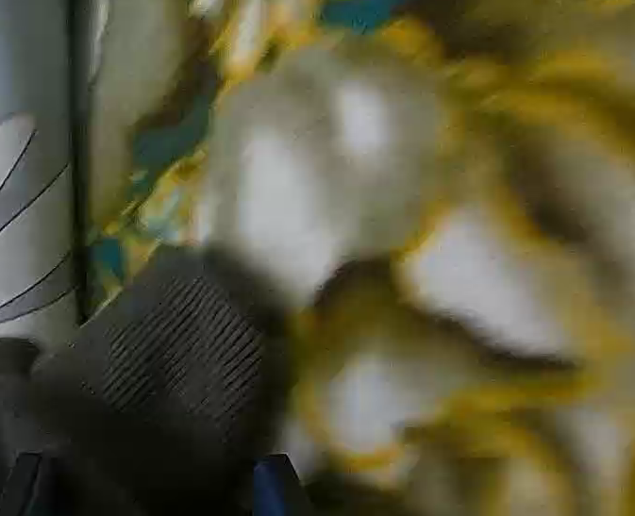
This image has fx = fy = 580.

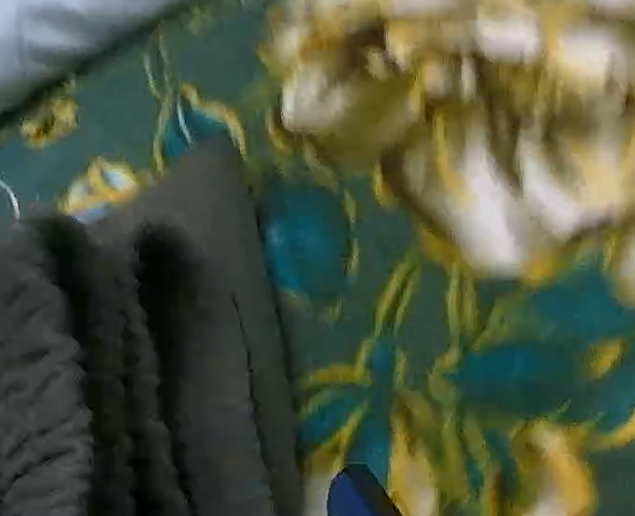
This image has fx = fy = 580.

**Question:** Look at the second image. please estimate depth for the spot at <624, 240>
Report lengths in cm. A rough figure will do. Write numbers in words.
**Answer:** Fifteen centimetres

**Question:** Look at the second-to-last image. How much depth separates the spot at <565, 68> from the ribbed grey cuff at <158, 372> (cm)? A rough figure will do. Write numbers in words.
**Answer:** Five centimetres

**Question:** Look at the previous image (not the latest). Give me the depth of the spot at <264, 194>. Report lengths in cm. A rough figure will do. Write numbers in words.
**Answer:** Thirteen centimetres

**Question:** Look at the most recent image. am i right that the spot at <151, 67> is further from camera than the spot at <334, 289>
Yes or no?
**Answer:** Yes

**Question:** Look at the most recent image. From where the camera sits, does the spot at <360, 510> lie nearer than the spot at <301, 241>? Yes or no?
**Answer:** Yes

